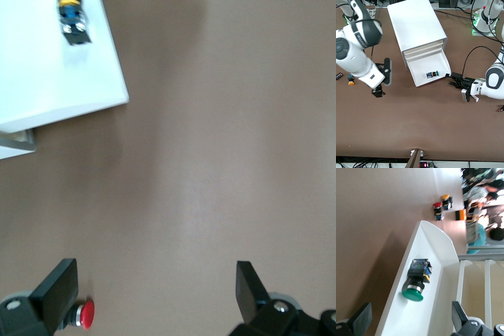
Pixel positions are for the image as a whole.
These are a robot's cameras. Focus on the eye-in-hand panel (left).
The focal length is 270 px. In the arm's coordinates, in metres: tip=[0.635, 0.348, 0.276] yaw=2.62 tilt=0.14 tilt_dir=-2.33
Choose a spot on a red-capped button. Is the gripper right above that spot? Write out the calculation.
Red-capped button: at (84, 314)
Going straight down, the gripper lands at: (163, 210)
Offset right in the image ≈ -0.122 m
Offset up in the image ≈ -0.152 m
Image right, in the arm's axes = (cos(yaw), sin(yaw)) = (cos(2.62), sin(2.62)) = (-0.867, 0.498)
Image up, in the arm's axes = (-sin(yaw), cos(yaw)) = (-0.498, -0.867)
Move = offset right × image right + offset up × image up = -0.122 × (-0.867, 0.498) + (-0.152) × (-0.498, -0.867) = (0.181, 0.071) m
Target = tip + move = (0.635, 0.348) + (0.181, 0.071) = (0.816, 0.419) m
Distance to move = √(0.181² + 0.071²) = 0.194 m
Lined up (within 0.02 m)? 0.194 ≥ 0.02, so no
